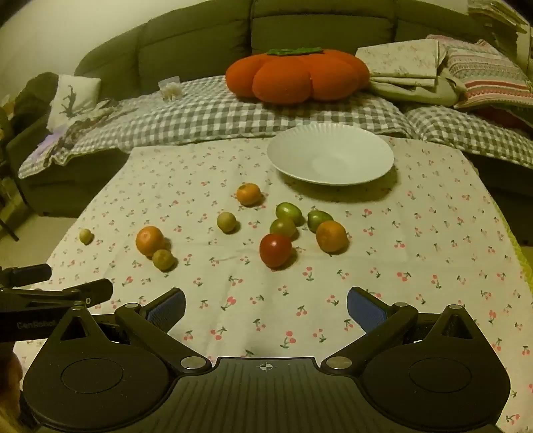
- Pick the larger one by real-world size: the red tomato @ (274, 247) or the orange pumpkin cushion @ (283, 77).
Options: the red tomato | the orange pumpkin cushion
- the orange pumpkin cushion
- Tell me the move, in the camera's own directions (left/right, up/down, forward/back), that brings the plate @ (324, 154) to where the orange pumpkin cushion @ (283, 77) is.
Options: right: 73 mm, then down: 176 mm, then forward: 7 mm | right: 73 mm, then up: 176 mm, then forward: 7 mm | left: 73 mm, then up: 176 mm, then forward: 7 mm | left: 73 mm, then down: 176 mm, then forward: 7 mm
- left: 73 mm, then up: 176 mm, then forward: 7 mm
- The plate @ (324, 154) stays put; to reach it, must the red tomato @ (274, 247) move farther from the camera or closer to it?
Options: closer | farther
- farther
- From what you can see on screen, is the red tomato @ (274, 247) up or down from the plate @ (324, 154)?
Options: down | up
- down
